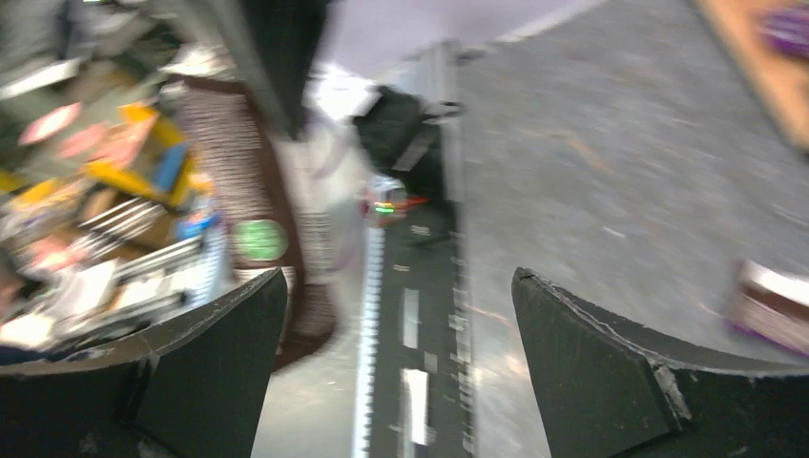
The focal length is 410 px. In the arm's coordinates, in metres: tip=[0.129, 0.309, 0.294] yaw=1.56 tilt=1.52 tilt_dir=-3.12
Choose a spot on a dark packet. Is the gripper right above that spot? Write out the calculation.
Dark packet: pixel (775, 303)
Where the gripper would land: (557, 419)
Error right in the image ≈ 0.173 m
Error up in the image ≈ 0.059 m
Image right, in the arm's axes = (cos(yaw), sin(yaw)) = (cos(1.56), sin(1.56)) = (0.011, 1.000)
Image up, in the arm's axes = (-sin(yaw), cos(yaw)) = (-1.000, 0.011)
Move = error right × image right + error up × image up = 0.173 × (0.011, 1.000) + 0.059 × (-1.000, 0.011) = (-0.057, 0.174) m
Goal = tip + move = (0.129, 0.309) + (-0.057, 0.174) = (0.072, 0.483) m
Distance to move = √((-0.057)² + 0.174²) = 0.183 m
Lined up (within 0.02 m)? 0.183 ≥ 0.02, so no
